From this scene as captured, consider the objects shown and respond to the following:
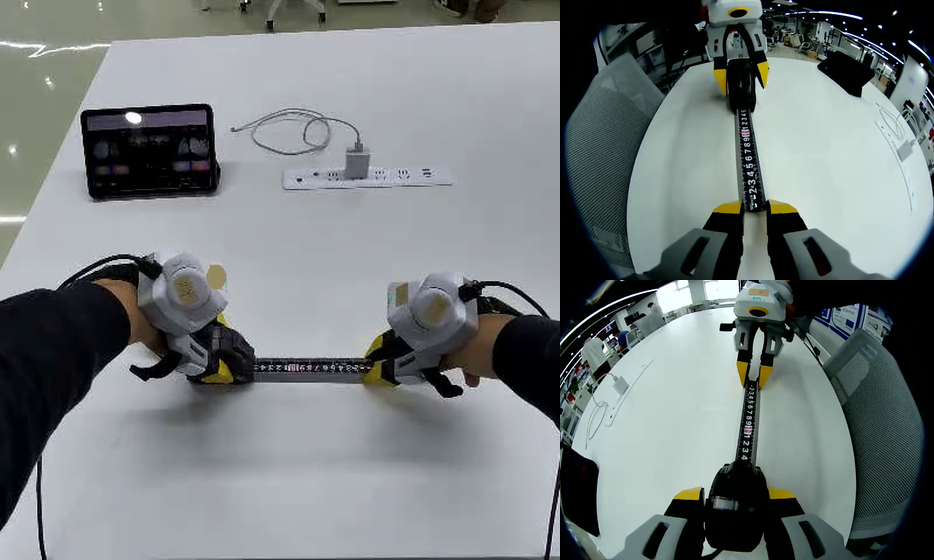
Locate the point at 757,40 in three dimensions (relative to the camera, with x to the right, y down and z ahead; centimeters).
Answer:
(1.0, -16.7, 15.0)

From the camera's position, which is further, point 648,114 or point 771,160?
point 648,114

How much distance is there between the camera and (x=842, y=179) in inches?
5.34

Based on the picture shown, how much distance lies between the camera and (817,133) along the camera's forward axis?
0.607 feet

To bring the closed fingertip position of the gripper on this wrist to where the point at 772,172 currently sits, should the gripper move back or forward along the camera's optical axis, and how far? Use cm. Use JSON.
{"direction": "forward", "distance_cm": 2.1}

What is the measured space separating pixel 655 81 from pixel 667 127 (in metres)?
1.631

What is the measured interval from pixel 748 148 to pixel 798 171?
0.229 ft

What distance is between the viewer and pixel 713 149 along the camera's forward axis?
166 mm

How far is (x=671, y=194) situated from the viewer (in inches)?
4.90

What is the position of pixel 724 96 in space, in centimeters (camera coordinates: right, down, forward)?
(-5.8, -9.9, 24.7)

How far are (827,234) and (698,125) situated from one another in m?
0.247

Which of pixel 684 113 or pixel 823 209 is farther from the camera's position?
pixel 684 113

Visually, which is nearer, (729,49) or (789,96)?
(789,96)

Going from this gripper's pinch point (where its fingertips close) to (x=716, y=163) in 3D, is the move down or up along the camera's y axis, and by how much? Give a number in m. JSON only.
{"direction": "up", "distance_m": 0.036}

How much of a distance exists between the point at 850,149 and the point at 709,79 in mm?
378

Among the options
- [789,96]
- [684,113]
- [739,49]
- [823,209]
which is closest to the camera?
[823,209]

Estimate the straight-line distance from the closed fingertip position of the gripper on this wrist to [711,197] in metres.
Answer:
0.049

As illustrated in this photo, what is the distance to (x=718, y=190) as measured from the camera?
0.433 feet

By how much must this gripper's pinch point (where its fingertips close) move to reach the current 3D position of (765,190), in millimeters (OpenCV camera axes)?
(12, -8, 8)

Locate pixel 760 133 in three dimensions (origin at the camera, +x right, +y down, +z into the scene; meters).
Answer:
(0.012, -0.014, 0.183)

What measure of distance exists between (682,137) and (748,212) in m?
0.150

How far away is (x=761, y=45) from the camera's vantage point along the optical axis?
155mm

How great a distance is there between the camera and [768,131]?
0.186m

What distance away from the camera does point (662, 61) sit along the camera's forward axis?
0.824 m

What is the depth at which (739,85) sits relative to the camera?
0.171m

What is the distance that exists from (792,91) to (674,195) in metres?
0.305

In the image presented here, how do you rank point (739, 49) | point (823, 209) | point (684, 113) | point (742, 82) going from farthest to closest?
point (739, 49)
point (684, 113)
point (742, 82)
point (823, 209)
